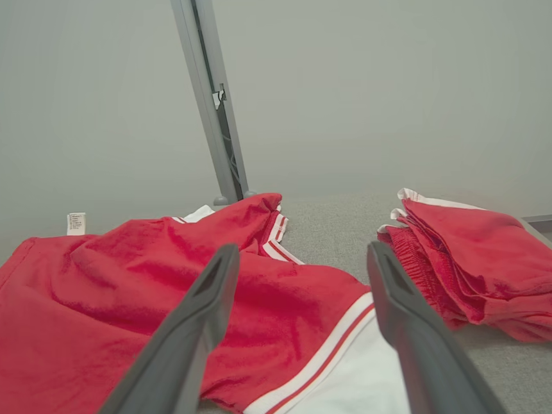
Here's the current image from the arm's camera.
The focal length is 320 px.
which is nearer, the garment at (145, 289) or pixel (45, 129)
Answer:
the garment at (145, 289)
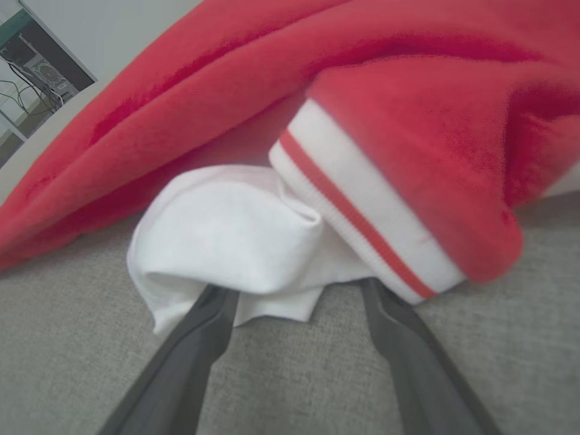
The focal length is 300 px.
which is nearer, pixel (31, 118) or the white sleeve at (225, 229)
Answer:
the white sleeve at (225, 229)
